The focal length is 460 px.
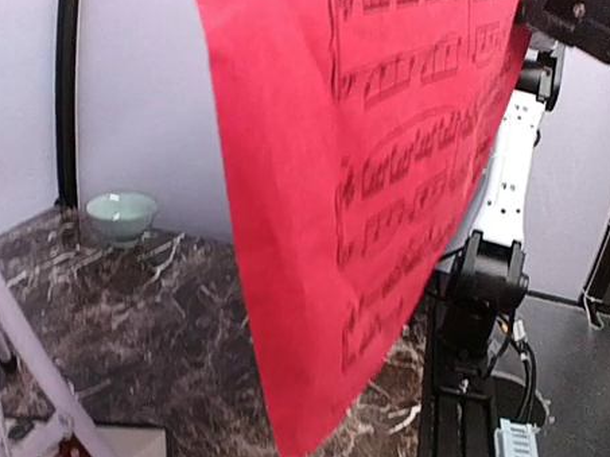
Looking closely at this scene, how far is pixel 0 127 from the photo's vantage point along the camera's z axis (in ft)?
2.21

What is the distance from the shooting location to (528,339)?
58.3 centimetres

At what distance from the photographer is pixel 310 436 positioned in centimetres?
15.3

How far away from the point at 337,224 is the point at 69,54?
87.2 centimetres

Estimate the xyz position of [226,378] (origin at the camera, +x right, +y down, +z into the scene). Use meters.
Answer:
(-0.081, 0.154, 0.457)

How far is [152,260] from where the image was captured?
0.67m

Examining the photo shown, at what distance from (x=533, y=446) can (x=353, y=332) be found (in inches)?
15.07

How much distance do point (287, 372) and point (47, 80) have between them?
86.0 cm

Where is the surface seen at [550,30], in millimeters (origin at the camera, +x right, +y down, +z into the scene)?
(116, -97, 186)

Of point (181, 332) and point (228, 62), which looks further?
point (181, 332)

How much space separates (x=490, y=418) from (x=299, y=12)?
472 millimetres

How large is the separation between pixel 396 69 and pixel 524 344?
521 millimetres

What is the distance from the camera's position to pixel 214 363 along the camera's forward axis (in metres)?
0.48

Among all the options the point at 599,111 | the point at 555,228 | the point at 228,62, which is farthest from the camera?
the point at 555,228

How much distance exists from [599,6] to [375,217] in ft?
0.61

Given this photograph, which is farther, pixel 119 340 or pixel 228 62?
pixel 119 340

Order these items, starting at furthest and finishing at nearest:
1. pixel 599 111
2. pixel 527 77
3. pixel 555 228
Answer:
pixel 555 228 → pixel 599 111 → pixel 527 77

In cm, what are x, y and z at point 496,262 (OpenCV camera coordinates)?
(20.5, 3.4, 46.6)

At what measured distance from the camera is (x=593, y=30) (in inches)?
7.65

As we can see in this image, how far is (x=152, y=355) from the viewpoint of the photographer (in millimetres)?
472

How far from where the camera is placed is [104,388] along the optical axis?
1.350ft

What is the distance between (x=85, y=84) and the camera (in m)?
0.81

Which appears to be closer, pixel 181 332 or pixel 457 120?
pixel 457 120
